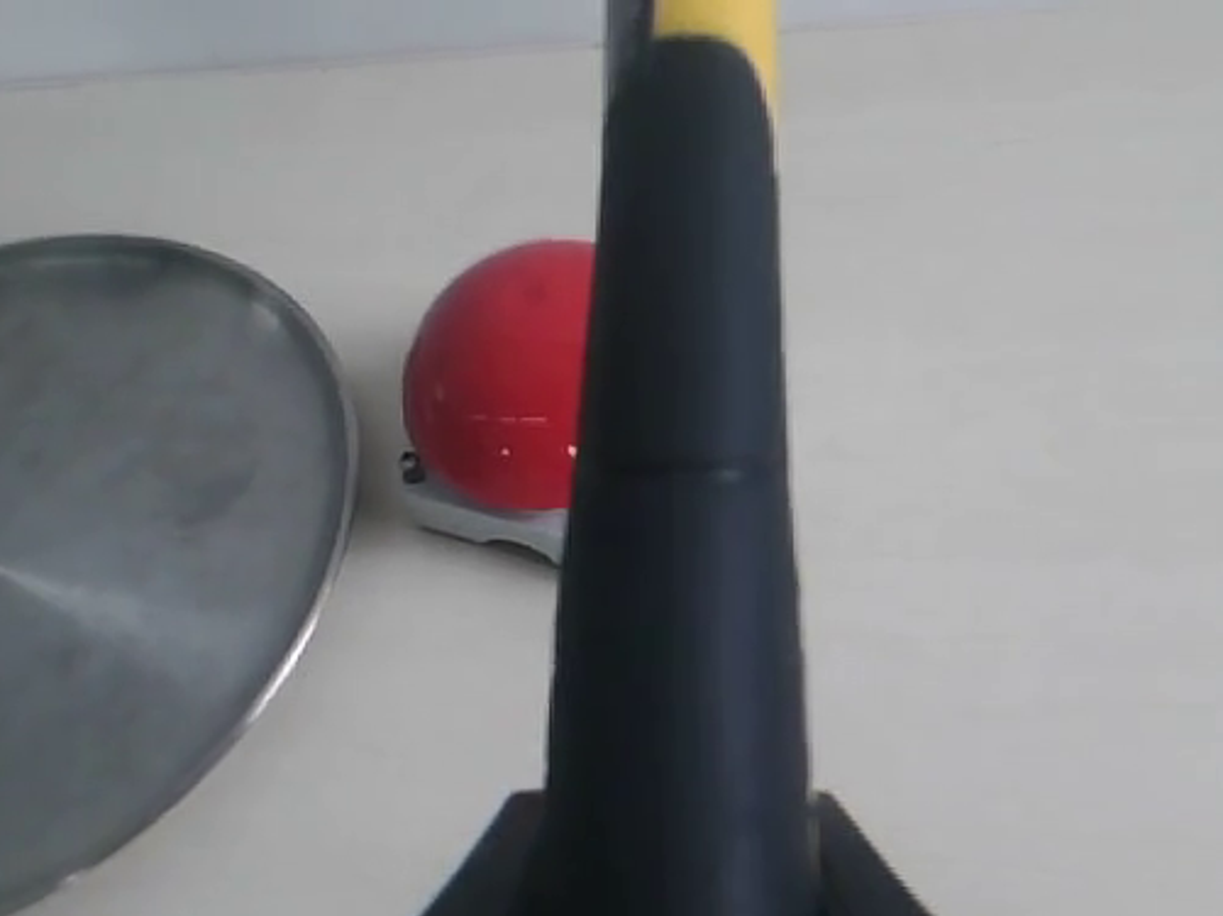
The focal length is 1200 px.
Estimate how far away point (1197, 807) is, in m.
0.300
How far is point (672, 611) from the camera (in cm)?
8.9
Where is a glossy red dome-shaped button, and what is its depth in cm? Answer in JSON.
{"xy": [491, 372], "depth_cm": 32.5}
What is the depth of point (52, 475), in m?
0.413
